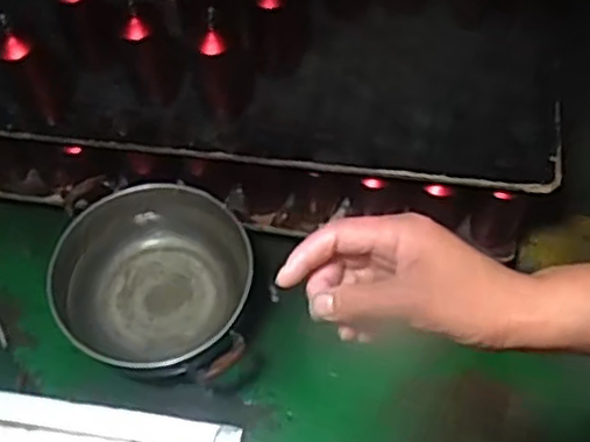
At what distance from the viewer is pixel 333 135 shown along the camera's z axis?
126.6cm

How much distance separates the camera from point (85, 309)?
53.46 inches

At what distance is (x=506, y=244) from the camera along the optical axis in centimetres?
148.9

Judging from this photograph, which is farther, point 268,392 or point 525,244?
point 525,244

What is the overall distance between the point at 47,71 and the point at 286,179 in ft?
1.467

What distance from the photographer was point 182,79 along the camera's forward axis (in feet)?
4.132

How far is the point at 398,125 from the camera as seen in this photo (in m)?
1.262

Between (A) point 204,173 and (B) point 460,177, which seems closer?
(B) point 460,177

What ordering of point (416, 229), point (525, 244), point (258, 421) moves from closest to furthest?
point (416, 229) → point (258, 421) → point (525, 244)

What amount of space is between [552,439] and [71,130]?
97.7cm

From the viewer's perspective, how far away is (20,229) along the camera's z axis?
1.744m

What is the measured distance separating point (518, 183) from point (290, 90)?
0.395m

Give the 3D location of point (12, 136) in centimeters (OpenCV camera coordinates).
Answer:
(-46.9, -14.0, 127.2)

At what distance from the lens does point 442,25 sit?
135.8 centimetres

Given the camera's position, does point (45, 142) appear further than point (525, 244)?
No

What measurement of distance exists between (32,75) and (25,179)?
0.265 meters

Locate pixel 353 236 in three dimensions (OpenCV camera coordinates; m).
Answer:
(0.032, 0.009, 0.429)

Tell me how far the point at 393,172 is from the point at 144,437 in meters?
0.703

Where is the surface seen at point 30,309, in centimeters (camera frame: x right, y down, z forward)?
(-46.3, 15.6, 134.5)

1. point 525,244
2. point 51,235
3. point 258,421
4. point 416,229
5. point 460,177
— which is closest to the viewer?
point 416,229

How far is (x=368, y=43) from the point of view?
1303 mm

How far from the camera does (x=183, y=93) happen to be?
1.270 meters

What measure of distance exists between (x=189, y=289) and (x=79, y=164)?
0.996 ft
